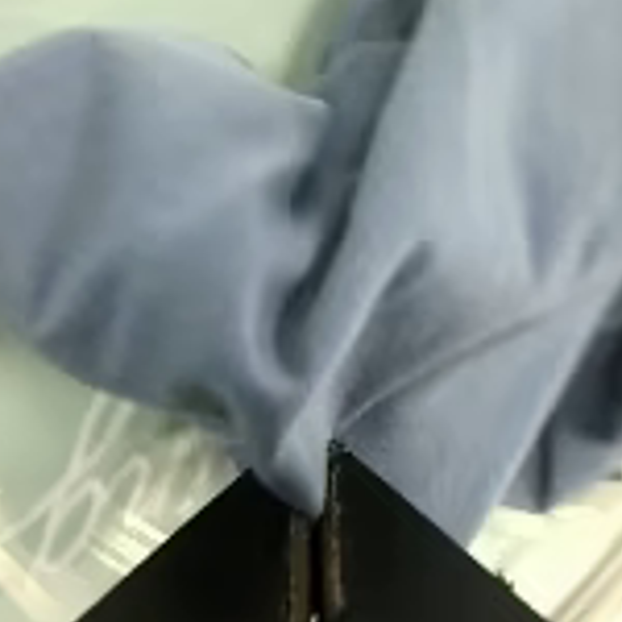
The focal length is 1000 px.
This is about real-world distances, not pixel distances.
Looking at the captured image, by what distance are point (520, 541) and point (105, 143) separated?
26.4cm

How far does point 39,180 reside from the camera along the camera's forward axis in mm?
148

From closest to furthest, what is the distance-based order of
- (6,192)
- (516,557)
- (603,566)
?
(6,192), (516,557), (603,566)

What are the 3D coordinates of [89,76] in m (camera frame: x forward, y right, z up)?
(0.153, -0.034, 0.036)

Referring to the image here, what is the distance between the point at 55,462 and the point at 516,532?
22.4 cm

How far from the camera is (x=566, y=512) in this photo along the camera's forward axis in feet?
1.297

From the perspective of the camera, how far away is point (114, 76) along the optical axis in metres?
0.155

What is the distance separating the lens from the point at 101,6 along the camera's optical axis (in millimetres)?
159

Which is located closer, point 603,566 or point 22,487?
point 22,487

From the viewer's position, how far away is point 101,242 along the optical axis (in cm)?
15.1

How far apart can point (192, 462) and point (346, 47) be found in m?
0.091

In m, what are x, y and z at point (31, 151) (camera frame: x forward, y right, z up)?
(0.147, -0.041, 0.024)

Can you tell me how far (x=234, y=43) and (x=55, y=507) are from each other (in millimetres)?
91

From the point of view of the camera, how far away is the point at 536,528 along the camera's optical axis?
376 mm

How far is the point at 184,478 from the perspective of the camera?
0.209m

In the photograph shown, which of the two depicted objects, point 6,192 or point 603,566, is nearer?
point 6,192

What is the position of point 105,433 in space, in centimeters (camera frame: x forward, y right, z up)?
(18.7, -3.9, -2.3)

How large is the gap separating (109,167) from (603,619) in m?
0.385

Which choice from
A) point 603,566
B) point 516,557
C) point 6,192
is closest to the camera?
point 6,192

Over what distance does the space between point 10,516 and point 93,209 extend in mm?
61

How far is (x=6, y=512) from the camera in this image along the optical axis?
0.576 ft

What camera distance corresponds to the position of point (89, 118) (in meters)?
0.153

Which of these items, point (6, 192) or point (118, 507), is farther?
point (118, 507)
